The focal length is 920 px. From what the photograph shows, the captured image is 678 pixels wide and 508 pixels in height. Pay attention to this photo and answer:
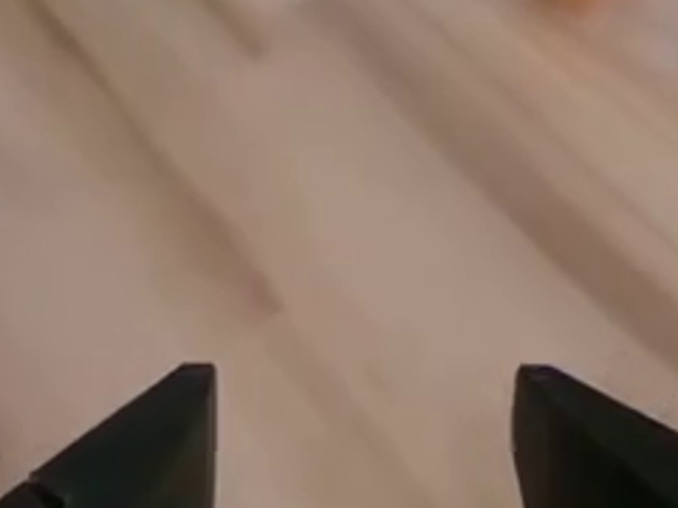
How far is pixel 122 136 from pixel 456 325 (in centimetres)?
19.9

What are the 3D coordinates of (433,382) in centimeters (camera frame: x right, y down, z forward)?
(3.9, 5.4, 38.6)

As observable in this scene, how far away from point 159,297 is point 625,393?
0.205 m

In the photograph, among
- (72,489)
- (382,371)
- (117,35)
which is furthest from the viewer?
(117,35)

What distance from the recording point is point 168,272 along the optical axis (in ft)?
1.379

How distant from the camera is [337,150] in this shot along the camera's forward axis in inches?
18.07

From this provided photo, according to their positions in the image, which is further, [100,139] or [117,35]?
[117,35]

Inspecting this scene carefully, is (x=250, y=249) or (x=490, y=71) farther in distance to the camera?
(x=490, y=71)

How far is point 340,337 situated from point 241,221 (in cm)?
7.9

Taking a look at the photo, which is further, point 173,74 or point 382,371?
point 173,74

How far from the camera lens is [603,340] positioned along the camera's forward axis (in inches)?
15.62

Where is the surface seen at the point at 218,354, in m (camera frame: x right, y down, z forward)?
(-0.053, 0.043, 0.396)

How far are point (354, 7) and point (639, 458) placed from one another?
1.536ft

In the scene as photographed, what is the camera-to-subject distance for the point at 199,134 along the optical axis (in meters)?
0.469

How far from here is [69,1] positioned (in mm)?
532

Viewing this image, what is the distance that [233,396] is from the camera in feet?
1.260

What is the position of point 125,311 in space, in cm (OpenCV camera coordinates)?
(-9.7, 2.6, 40.9)

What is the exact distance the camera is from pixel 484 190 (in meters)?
0.443

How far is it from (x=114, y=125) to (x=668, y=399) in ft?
0.975

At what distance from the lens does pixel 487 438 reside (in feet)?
1.221

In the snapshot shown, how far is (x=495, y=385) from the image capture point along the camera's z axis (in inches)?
15.16

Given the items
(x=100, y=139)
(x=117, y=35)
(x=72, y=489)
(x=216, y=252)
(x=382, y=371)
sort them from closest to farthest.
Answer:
(x=72, y=489) → (x=382, y=371) → (x=216, y=252) → (x=100, y=139) → (x=117, y=35)

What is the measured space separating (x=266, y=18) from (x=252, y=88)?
2.17 inches
